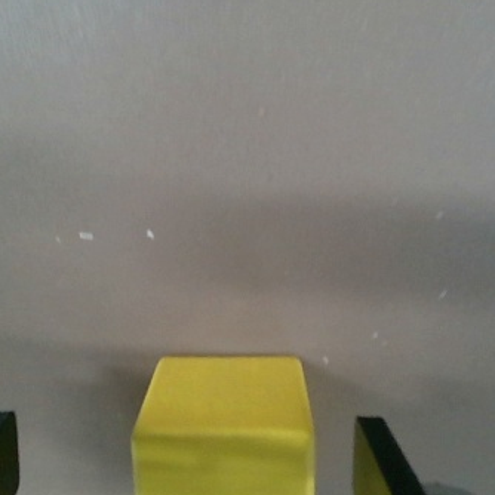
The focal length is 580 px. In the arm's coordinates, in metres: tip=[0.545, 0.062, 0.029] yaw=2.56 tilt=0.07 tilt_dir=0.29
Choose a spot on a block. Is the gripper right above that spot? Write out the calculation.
Block: at (226, 474)
Going straight down, the gripper lands at: (191, 430)
Gap right in the image: about 0.011 m
Gap up in the image: about -0.005 m
Image right, in the arm's axes = (cos(yaw), sin(yaw)) = (cos(2.56), sin(2.56)) = (-0.836, 0.549)
Image up, in the arm's axes = (-sin(yaw), cos(yaw)) = (-0.549, -0.836)
Move = gap right * image right + gap up * image up = 0.011 * (-0.836, 0.549) + (-0.005) * (-0.549, -0.836) = (-0.006, 0.010) m
Goal = tip + move = (0.545, 0.062) + (-0.006, 0.010) = (0.539, 0.072) m
Length of the move = sqrt((-0.006)^2 + 0.010^2) = 0.012 m
Lined up (within 0.02 m)? 0.012 < 0.02, so yes
